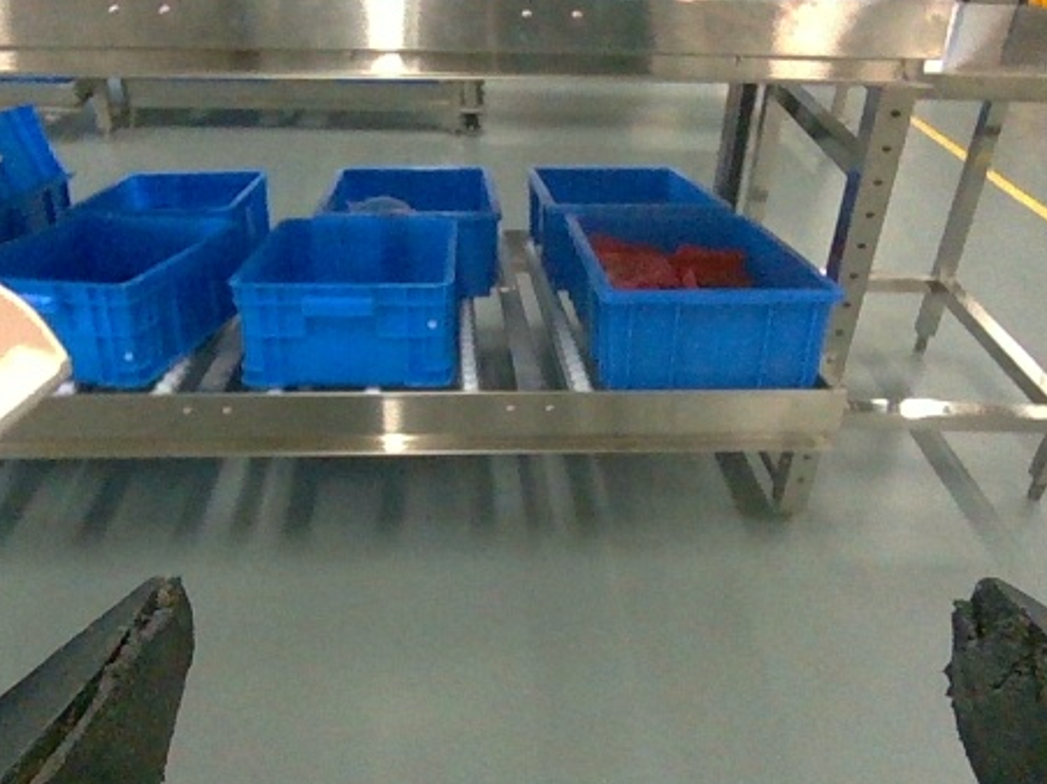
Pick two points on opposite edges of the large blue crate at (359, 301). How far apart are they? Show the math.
Real size ≈ 31.0 cm
Endpoints: (238, 303), (456, 300)
Apparent size = √((456 − 238)² + (303 − 300)²) = 218 px
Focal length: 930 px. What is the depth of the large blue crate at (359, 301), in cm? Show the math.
Distance = focal length × real size ÷ apparent size = 930 × 31.0 ÷ 218 = 132.2 cm
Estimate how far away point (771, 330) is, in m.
1.34
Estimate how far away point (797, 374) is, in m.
1.38
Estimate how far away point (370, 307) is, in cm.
131.9
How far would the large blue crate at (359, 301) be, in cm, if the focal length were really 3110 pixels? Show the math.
Distance = focal length × real size ÷ apparent size = 3110 × 31.0 ÷ 218 = 442.2 cm
